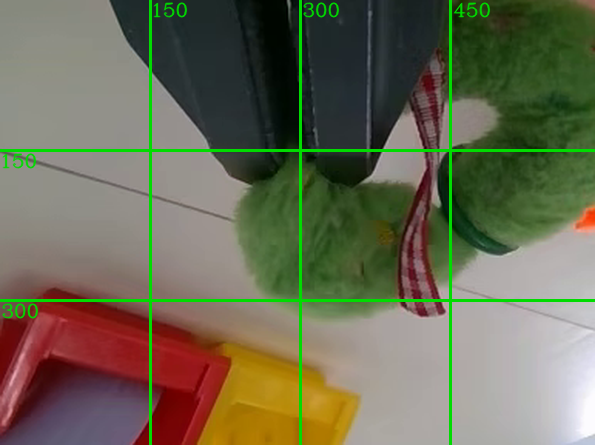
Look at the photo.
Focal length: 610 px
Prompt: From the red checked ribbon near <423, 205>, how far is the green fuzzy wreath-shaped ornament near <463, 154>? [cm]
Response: 1.3 centimeters

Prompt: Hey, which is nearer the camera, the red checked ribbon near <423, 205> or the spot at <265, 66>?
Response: the spot at <265, 66>

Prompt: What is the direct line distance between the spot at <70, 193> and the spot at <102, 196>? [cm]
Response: 1.4 centimeters

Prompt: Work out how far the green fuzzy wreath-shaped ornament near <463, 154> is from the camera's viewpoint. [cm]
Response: 10.5 centimeters

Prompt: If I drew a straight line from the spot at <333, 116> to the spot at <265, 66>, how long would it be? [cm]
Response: 1.1 centimeters

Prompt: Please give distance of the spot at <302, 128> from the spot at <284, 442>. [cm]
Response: 48.6 centimeters

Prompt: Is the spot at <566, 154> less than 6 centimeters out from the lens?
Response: no

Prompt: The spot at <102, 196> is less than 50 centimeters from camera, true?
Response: yes

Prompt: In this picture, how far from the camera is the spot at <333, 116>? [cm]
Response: 7.6 centimeters

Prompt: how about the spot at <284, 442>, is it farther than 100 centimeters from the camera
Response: no

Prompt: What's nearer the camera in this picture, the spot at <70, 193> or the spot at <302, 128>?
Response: the spot at <302, 128>

